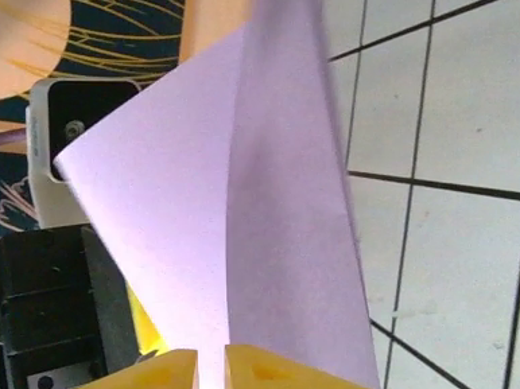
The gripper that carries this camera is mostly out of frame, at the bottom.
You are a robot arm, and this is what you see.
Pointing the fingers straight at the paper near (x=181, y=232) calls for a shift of 6 mm left and 2 mm up.
